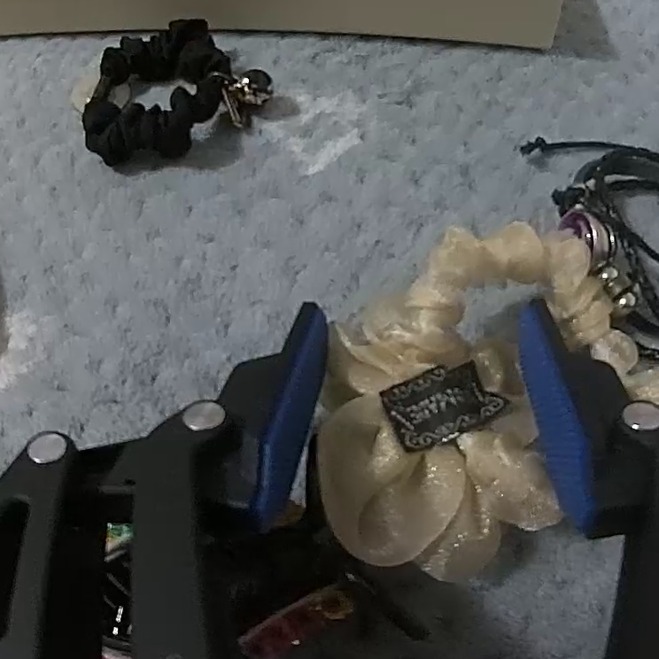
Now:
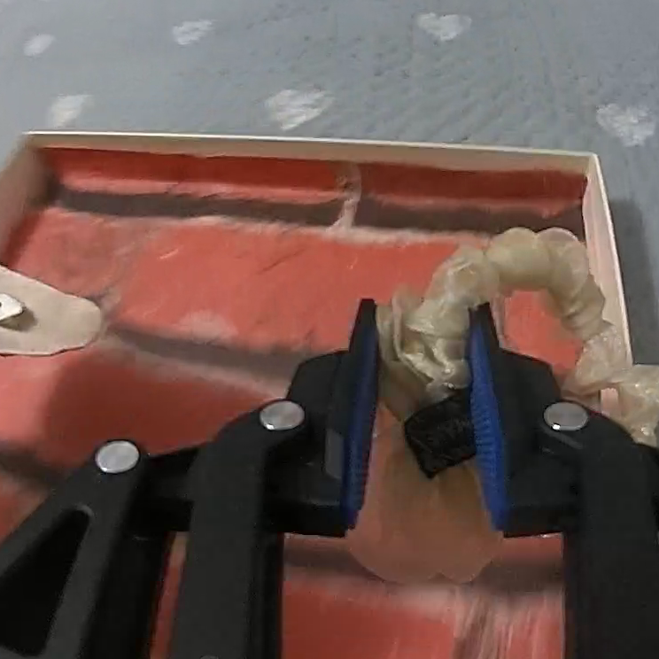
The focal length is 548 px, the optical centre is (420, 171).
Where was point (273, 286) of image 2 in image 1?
out of view
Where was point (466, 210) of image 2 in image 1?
out of view
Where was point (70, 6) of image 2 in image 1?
out of view
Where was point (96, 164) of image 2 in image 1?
out of view
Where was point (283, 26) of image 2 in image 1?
out of view
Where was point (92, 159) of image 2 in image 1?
out of view
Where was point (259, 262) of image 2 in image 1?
out of view
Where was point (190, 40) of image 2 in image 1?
out of view
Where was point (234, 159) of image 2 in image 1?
out of view
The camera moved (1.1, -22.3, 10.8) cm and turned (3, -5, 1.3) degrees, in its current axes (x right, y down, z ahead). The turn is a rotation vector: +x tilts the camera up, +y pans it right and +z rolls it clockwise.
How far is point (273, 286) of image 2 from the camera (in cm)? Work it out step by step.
In image 1: out of view, so can't triangulate
Depth ≈ 23.9 cm
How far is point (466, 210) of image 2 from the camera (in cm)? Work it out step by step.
In image 1: out of view, so can't triangulate
Depth ≈ 26.6 cm
